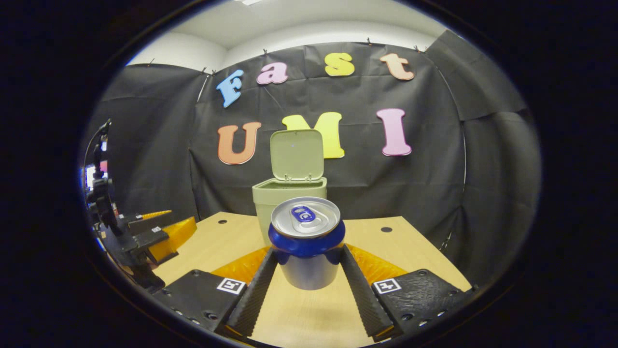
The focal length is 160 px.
Operator: Length of the straight line joining the point at (352,134) and the point at (314,151)? In cm, please. Reply in plain English.
Robot: I get 37.1 cm.
Operator: Camera-to-point at (352,134) range? In cm, please. Reply in plain English.
Robot: It's 78.8 cm away.
Operator: distance camera the point at (209,267)
In cm, please. Reply in plain English.
Robot: 36.1 cm, roughly.
